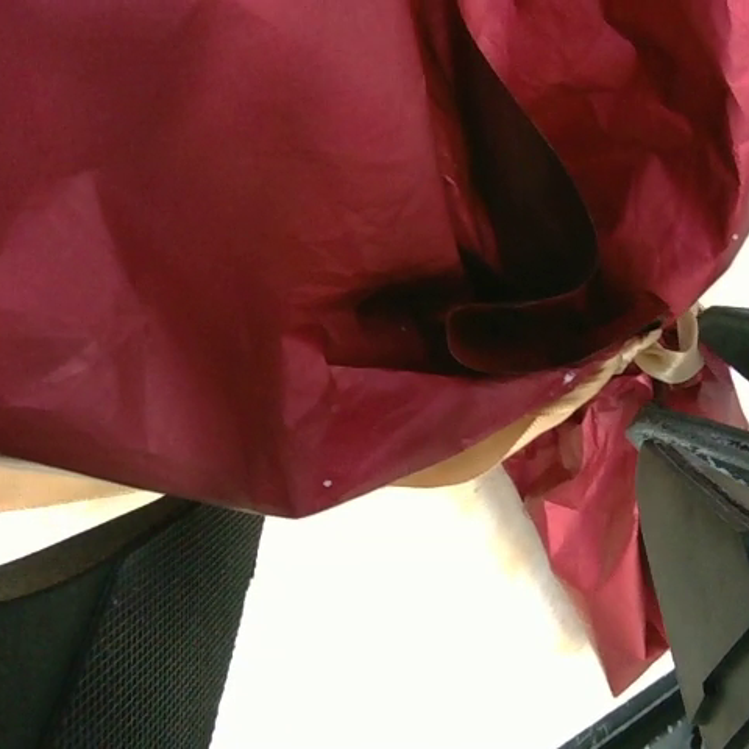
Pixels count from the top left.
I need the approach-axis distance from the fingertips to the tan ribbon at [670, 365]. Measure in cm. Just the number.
4.5
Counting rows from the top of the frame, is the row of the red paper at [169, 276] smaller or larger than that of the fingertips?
smaller
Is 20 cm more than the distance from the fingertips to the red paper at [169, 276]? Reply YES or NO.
YES
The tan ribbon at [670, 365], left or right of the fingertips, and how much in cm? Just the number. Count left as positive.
-6.0
